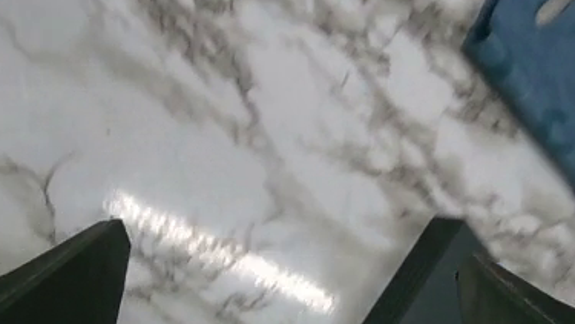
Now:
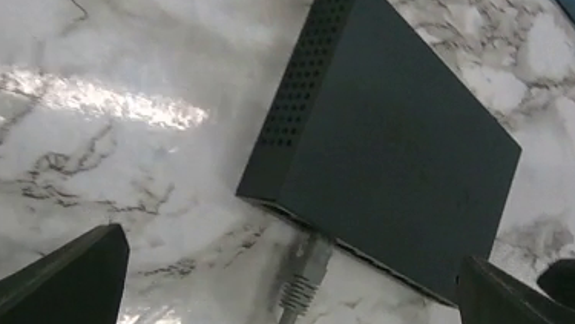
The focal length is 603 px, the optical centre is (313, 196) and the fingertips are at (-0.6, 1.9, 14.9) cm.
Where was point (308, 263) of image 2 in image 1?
out of view
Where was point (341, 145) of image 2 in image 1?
out of view
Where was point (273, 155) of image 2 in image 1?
out of view
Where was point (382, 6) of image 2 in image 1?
[476, 241]
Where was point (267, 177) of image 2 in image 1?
out of view
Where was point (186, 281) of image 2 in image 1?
out of view
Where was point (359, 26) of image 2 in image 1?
[456, 252]
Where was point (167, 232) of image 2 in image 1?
out of view
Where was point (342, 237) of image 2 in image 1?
out of view
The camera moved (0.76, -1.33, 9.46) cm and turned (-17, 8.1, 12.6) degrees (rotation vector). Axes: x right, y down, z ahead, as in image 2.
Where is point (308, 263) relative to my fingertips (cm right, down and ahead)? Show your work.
Same point in image 1: out of view, so can't triangulate
Estimated depth ≈ 24.4 cm
Right of the camera = (x − centre x) × depth ÷ focal length = (308 − 313) × 24.4 ÷ 603 = -0.2 cm
Down from the camera = (y − centre y) × depth ÷ focal length = (263 − 196) × 24.4 ÷ 603 = 2.7 cm
From the fingertips = (right, down, depth) − fingertips = (-0.2, 2.7, 24.4) − (-0.6, 1.9, 14.9) = (0.4, 0.8, 9.5) cm
Between the fingers? no
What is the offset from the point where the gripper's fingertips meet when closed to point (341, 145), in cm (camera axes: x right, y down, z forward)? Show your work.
Same point in image 1: out of view, so can't triangulate
Estimated depth ≈ 23.9 cm
Right of the camera = (x − centre x) × depth ÷ focal length = (341 − 313) × 23.9 ÷ 603 = 1.1 cm
Down from the camera = (y − centre y) × depth ÷ focal length = (145 − 196) × 23.9 ÷ 603 = -2.0 cm
From the fingertips = (right, down, depth) − fingertips = (1.1, -2.0, 23.9) − (-0.6, 1.9, 14.9) = (1.7, -3.9, 9.0) cm
Between the fingers? no
